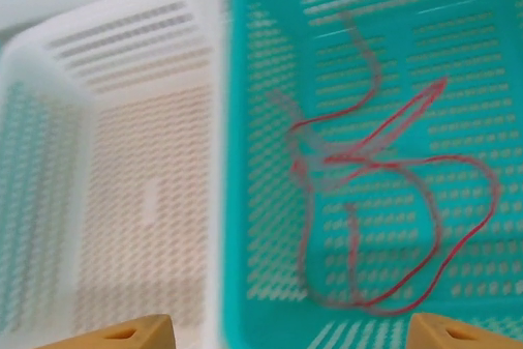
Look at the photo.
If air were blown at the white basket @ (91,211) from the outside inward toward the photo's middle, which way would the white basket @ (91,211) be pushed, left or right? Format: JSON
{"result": "right"}
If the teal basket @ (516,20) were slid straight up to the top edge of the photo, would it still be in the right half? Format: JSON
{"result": "yes"}
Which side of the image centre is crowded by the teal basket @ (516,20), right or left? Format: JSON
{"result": "right"}
